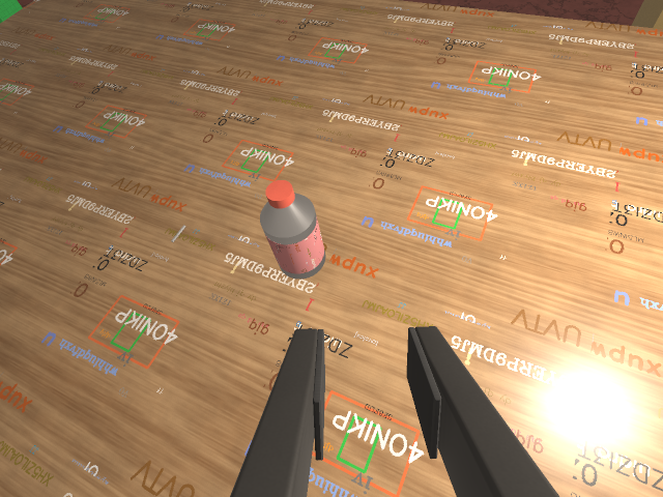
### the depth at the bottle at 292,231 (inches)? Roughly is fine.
18 in

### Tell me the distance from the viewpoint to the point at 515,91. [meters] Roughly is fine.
0.69 m

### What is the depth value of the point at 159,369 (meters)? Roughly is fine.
0.49 m

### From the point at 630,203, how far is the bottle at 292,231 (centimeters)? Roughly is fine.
46 cm

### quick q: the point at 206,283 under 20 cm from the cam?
nope

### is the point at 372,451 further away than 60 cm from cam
nope

